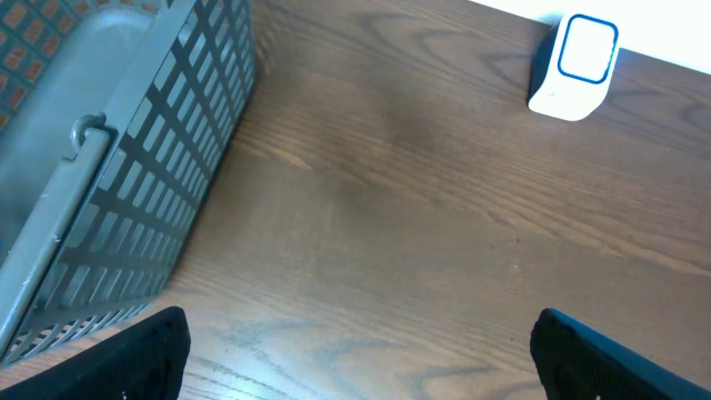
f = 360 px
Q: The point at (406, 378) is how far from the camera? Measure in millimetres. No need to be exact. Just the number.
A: 426
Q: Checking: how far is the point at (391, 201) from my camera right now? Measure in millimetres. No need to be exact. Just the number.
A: 479
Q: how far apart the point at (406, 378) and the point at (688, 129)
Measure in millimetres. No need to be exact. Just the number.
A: 577
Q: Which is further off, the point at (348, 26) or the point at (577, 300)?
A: point at (348, 26)
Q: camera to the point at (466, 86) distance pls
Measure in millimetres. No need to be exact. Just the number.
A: 537
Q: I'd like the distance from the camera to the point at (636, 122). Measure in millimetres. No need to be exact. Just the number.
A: 552
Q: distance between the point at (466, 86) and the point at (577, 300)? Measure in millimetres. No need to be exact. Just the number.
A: 334
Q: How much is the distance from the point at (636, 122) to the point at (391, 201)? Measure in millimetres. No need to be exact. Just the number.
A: 411
